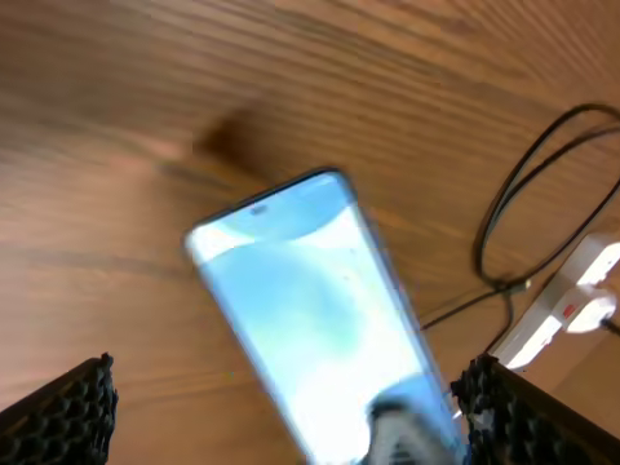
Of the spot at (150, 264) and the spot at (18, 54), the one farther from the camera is the spot at (150, 264).
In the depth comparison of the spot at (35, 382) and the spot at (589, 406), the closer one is the spot at (35, 382).
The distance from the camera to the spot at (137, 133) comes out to 18.9 cm.
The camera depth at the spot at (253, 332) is 18.2 cm.
